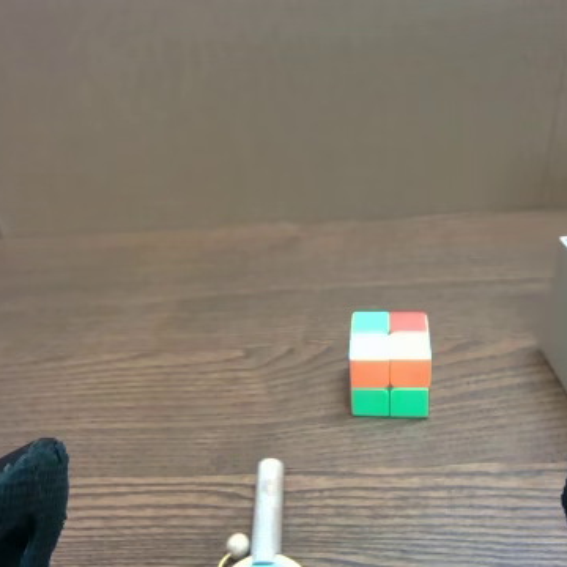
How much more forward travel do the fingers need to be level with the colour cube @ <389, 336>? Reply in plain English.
Depth-wise, along the approach, the colour cube @ <389, 336> lies in front of the fingers by 20.3 centimetres.
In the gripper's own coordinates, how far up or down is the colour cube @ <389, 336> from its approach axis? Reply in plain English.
The up/down move of the end effector in its own frame that lines it up with the colour cube @ <389, 336> is 9.8 centimetres down.
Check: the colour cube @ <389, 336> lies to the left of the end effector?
no
